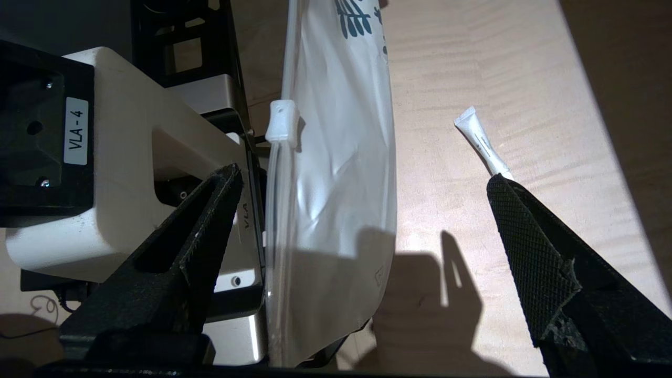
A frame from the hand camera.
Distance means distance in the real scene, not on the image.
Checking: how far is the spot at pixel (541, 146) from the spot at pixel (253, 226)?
32cm.
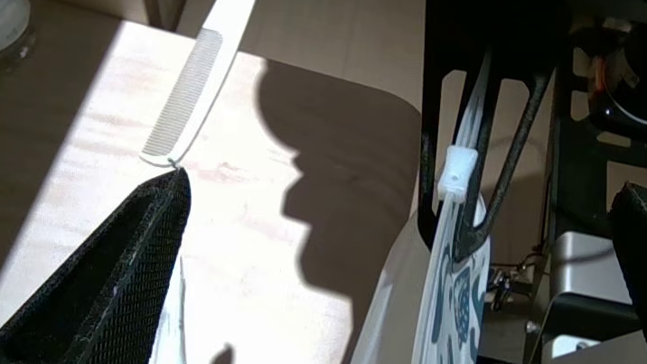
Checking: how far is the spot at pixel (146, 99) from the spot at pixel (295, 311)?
16cm.
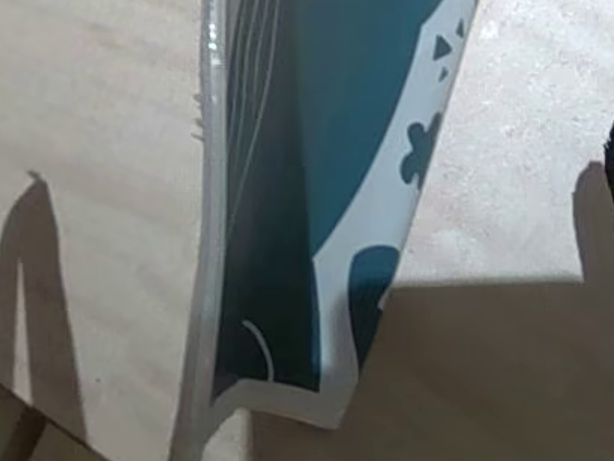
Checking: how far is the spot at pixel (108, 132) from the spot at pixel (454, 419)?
8cm.
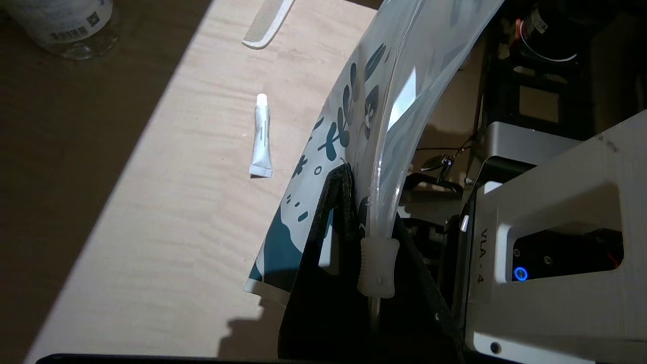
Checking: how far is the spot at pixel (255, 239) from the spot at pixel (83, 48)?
21cm.
